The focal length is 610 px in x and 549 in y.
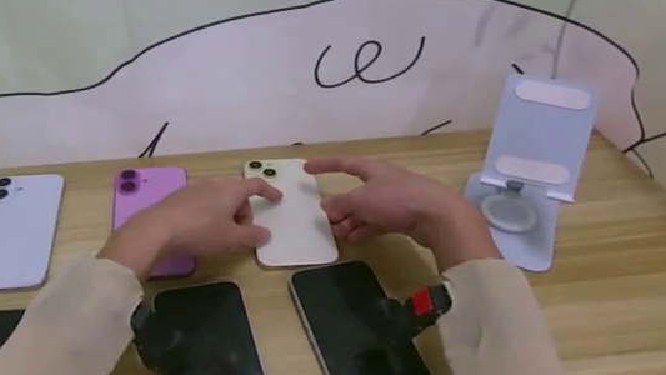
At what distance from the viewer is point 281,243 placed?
546 mm

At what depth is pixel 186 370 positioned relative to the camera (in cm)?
44.2

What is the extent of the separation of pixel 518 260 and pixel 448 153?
0.514ft

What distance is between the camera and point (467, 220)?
0.448m

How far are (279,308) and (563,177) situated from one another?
263mm

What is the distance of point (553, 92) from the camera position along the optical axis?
53.9 centimetres

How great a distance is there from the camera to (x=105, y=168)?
1.942 feet

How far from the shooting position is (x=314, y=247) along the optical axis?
1.801 ft

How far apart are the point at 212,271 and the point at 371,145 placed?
260 mm

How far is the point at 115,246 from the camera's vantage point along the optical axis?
0.417m

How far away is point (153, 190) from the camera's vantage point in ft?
1.869

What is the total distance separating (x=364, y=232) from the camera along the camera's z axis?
0.570 meters

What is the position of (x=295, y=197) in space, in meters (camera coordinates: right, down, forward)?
(-0.036, 0.010, 0.591)

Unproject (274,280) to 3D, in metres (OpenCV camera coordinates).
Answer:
(-0.049, 0.083, 0.515)

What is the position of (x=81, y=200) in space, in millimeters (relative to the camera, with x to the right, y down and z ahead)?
(-237, 16, 557)
